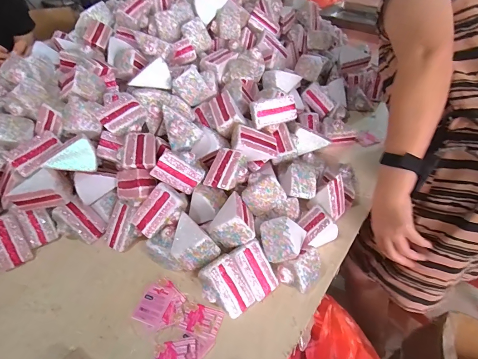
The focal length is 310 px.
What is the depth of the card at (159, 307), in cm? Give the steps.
Opposite edges: (173, 283), (147, 325)
True size ~ 8.0 cm
Size in the image = sqrt((173 - 147)**2 + (325 - 283)**2) = 49 px
Distance from the camera = focal length * true size / size in the image = 310 * 8.0 / 49 = 50.6 cm
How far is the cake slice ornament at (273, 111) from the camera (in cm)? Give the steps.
Opposite edges: (250, 113), (295, 101)
True size ~ 9.2 cm
Size in the image = sqrt((295 - 250)**2 + (113 - 101)**2) = 47 px
Distance from the camera = focal length * true size / size in the image = 310 * 9.2 / 47 = 60.7 cm
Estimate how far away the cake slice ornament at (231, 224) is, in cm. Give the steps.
Opposite edges: (228, 197), (254, 238)
True size ~ 8.5 cm
Size in the image = sqrt((254 - 228)**2 + (238 - 197)**2) = 49 px
Distance from the camera = focal length * true size / size in the image = 310 * 8.5 / 49 = 53.8 cm
